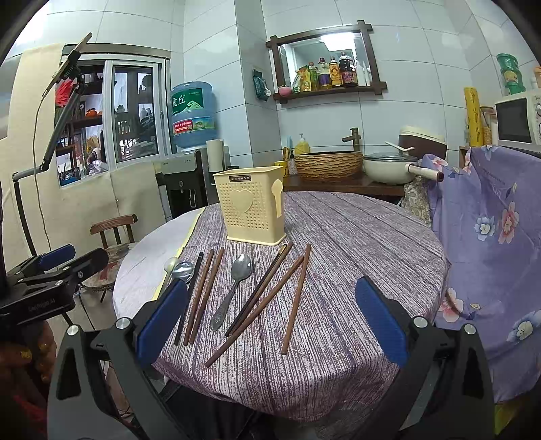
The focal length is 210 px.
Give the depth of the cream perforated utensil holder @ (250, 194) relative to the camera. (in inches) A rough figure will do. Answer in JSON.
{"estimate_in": 16}
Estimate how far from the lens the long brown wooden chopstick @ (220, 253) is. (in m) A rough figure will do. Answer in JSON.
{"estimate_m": 0.41}
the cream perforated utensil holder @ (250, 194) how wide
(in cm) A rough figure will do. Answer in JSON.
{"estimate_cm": 14}
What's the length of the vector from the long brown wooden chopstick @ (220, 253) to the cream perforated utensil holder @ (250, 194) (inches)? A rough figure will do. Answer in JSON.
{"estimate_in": 5}
